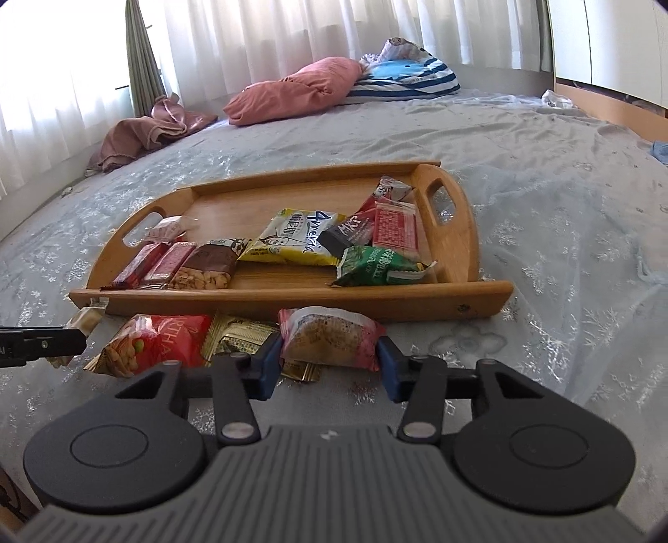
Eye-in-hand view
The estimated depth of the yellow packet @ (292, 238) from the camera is 25.3 centimeters.
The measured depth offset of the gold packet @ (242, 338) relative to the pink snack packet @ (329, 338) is 4.4 centimeters.
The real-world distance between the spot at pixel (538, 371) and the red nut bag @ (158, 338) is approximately 21.3 centimeters.
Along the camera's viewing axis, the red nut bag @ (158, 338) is 15.7 centimeters out.
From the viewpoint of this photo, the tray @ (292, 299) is 18.8 centimeters away.
